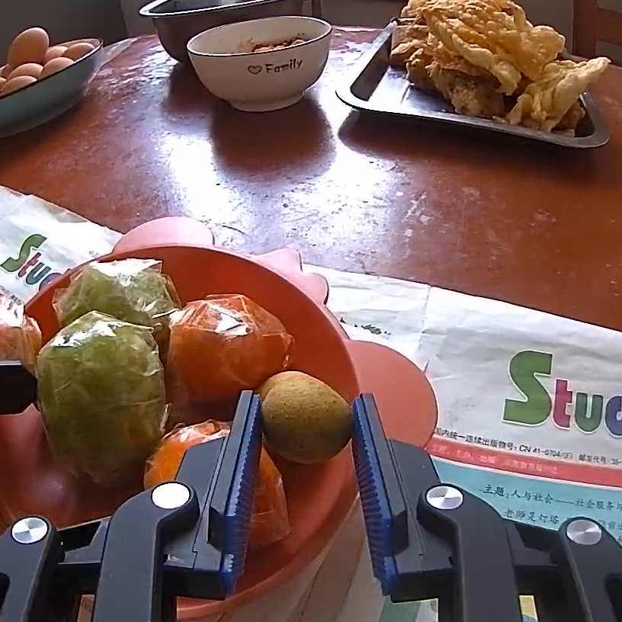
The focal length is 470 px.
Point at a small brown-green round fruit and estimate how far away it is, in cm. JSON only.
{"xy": [304, 415], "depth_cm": 11.2}
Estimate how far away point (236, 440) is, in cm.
9.8
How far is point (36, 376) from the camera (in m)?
0.131
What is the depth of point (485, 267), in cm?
21.5
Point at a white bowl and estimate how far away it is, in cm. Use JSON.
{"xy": [258, 81], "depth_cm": 30.9}
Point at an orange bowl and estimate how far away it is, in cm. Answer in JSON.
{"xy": [29, 483], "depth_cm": 13.6}
